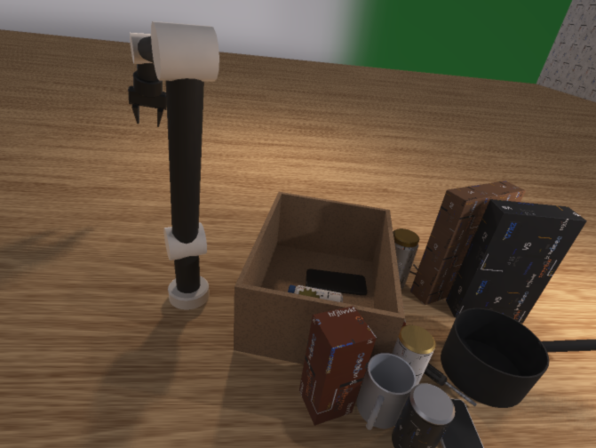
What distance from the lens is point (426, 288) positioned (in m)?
0.884

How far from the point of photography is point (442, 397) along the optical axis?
1.777 ft

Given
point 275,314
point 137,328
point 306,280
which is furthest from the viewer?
point 306,280

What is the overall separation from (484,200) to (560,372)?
399mm

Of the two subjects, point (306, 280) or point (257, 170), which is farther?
point (257, 170)

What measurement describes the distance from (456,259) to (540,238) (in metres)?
0.172

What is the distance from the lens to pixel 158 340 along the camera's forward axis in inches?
28.42

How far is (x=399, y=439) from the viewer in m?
0.569

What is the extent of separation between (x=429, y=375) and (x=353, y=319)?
0.274 meters

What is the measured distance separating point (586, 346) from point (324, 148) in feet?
4.463

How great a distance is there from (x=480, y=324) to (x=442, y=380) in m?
0.173

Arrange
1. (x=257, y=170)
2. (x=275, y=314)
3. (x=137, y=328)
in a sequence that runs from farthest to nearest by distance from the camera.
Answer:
(x=257, y=170), (x=137, y=328), (x=275, y=314)

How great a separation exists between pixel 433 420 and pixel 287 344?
283 millimetres

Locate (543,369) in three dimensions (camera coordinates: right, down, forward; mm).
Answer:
(452, 268, 662)

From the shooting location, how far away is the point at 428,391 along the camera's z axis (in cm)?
54.8

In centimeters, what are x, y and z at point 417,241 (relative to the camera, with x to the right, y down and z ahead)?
(28.5, 4.2, 86.5)

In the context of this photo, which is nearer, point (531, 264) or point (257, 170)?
point (531, 264)

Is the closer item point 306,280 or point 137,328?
point 137,328

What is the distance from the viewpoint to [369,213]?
956 mm

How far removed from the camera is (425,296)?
2.921 feet

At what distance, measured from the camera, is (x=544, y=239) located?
754 millimetres

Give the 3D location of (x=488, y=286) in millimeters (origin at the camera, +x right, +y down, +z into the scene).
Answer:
(435, 143, 820)

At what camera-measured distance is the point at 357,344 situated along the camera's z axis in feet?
1.715
